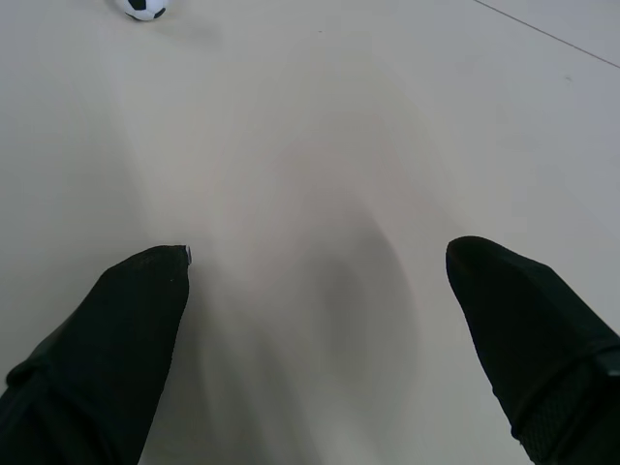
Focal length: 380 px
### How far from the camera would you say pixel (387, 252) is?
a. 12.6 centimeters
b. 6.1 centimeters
a. 12.6 centimeters

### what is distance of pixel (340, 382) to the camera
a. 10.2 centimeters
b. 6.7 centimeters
a. 10.2 centimeters

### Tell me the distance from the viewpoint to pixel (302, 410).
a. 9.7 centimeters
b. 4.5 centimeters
a. 9.7 centimeters

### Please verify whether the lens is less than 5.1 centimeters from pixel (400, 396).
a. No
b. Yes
a. No

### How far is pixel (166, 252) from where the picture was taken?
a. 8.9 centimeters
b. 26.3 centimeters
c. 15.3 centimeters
a. 8.9 centimeters

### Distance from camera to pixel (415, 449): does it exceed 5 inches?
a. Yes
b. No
b. No

